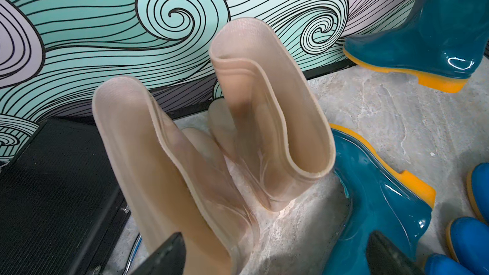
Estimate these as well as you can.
Looking at the gripper, is the black case @ 50,216 off to its left or its right? Reply in plain English.
Left, judging by the image.
Is the gripper pointing at the beige boot @ 249,65 tightly enough, meaning within 3 cm? Return a boolean.
false
if the hand moves 10 cm straight ahead, does it still fall short of the black case @ 50,216
Return a boolean.
true
Would the beige boot @ 249,65 remain out ahead of the end effector after it moves 6.8 cm forward? Return a boolean.
true
